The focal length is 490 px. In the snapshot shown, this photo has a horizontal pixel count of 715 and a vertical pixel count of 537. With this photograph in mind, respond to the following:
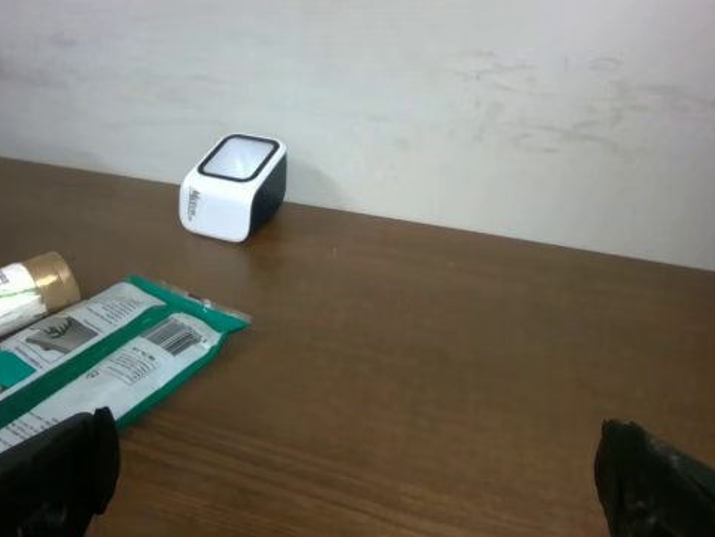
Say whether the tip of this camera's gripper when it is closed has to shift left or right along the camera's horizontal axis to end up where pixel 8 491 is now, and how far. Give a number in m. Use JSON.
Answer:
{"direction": "left", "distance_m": 0.047}

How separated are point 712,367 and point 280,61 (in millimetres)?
538

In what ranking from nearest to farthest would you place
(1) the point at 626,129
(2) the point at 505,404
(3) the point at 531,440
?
(3) the point at 531,440, (2) the point at 505,404, (1) the point at 626,129

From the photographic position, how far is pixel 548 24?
498 mm

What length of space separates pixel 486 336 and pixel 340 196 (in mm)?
294

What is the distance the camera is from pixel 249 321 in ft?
1.282

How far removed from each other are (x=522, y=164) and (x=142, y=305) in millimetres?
436

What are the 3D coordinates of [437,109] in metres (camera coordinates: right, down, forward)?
(0.092, -0.184, 0.560)

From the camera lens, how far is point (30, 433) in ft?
0.910

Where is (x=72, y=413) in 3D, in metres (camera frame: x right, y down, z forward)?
(-0.176, 0.090, 0.292)

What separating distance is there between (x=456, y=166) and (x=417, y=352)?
277 mm

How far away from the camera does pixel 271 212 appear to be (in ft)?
1.918

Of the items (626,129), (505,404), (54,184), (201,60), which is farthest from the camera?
(54,184)

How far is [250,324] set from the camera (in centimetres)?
41.0

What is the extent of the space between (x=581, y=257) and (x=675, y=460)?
1.800 ft

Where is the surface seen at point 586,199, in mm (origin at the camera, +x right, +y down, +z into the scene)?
(267, -81, 569)

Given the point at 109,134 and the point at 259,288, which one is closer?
the point at 259,288

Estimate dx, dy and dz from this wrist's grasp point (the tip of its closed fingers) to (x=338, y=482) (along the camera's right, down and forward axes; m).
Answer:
(-0.009, 0.091, 0.189)

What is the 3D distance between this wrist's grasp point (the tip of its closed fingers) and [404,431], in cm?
24.2

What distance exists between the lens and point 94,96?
0.644m

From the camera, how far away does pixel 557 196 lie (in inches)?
22.66

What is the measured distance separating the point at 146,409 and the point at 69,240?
0.952 ft

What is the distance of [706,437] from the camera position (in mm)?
343

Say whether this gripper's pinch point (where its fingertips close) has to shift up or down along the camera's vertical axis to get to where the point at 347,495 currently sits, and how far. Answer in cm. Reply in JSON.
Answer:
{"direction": "down", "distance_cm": 9.6}

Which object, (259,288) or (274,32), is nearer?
(259,288)

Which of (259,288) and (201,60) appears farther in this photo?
(201,60)

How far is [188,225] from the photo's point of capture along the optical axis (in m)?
0.544
